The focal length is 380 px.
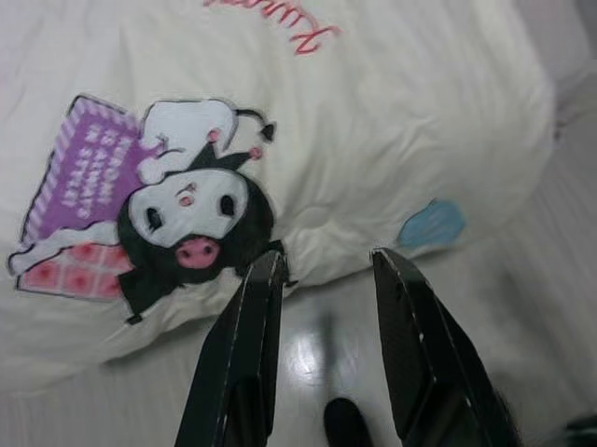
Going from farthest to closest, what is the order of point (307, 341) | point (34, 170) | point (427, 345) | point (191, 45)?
point (307, 341)
point (191, 45)
point (34, 170)
point (427, 345)

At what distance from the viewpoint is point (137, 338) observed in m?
0.461

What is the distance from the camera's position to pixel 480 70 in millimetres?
368

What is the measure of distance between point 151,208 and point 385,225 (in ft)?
0.794

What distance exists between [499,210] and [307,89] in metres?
0.262

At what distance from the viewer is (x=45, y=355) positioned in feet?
1.406

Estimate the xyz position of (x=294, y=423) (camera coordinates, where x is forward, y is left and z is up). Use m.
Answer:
(0.657, 0.012, -0.363)

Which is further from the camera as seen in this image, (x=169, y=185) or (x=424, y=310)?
(x=169, y=185)

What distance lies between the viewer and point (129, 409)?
0.718 meters

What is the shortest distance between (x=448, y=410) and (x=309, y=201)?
32.1 cm

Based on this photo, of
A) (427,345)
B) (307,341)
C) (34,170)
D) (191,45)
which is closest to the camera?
(427,345)

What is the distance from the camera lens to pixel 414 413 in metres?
0.074

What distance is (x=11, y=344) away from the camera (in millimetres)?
405

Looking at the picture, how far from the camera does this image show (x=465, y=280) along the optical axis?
71.3 centimetres

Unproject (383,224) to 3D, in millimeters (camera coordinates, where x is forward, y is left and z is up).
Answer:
(418, -91, -10)

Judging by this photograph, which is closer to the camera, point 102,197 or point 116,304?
point 102,197

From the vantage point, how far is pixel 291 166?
14.30 inches

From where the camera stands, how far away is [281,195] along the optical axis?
371 millimetres

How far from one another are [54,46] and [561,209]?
2.913 ft

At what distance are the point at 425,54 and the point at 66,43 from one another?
36.9cm

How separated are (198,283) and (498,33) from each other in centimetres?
40.2

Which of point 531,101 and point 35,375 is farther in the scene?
point 35,375

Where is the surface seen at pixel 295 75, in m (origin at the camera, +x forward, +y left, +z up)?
(0.380, 0.006, 0.140)
